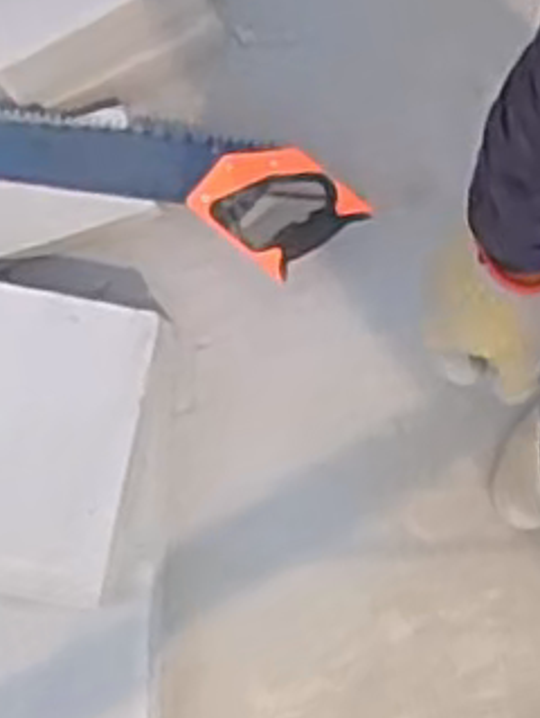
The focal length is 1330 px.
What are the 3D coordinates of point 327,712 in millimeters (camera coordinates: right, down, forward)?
(55, 331, 1278)

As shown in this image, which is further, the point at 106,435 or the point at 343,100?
the point at 343,100

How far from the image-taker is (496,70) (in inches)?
53.37

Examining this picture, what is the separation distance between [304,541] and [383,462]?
107 millimetres

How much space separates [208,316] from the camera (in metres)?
1.314

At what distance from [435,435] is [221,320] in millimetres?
236

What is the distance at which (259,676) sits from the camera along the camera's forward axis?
1.291m

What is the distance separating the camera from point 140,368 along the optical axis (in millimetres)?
1197

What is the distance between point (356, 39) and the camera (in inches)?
53.31

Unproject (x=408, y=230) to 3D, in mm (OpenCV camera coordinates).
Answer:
(133, -123, 1263)

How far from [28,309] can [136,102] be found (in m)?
0.287

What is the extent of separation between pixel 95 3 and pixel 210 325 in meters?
0.331

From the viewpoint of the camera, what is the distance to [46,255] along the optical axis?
1314 millimetres

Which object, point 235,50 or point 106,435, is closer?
point 106,435

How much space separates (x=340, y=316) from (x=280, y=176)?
14.7 cm

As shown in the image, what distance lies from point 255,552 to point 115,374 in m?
0.237

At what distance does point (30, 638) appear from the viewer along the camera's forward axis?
1.246 m

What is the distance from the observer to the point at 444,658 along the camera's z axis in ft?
4.168

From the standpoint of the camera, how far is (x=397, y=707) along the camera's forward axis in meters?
1.270

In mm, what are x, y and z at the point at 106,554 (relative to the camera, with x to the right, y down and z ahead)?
(-141, 170, 1194)
